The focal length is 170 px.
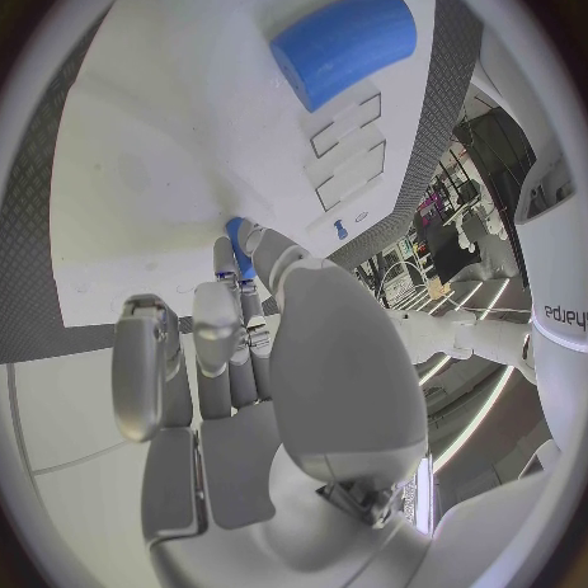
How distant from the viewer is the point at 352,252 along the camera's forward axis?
43.5cm

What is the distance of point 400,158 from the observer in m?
0.158

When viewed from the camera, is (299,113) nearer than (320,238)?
Yes

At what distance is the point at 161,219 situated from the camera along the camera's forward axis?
0.095 metres

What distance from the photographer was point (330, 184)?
0.502ft

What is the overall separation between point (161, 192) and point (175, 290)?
0.419 feet

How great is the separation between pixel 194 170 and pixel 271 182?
2.35 inches

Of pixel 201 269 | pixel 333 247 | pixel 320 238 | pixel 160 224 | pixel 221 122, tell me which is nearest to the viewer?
pixel 221 122

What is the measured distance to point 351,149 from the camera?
10.9 centimetres

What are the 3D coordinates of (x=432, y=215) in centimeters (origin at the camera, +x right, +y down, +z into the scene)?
(180.0, -82.2, 170.7)

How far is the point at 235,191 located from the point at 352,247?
0.340 metres

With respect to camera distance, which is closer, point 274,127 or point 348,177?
point 274,127

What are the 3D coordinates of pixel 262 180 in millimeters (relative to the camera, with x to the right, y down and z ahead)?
(-24, -70, 120)

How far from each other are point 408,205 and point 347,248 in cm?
17.1

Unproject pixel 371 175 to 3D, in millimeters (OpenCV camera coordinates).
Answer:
(89, -108, 167)

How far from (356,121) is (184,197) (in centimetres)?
12.2

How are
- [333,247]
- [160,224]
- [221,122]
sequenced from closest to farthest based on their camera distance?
[221,122] < [160,224] < [333,247]

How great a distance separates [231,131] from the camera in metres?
0.076

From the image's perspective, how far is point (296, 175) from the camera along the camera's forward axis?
0.425ft

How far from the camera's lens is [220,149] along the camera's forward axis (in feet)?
0.269

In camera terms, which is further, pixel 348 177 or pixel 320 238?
pixel 320 238

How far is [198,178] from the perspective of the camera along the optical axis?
90mm

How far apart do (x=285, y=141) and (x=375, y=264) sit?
78.5 cm
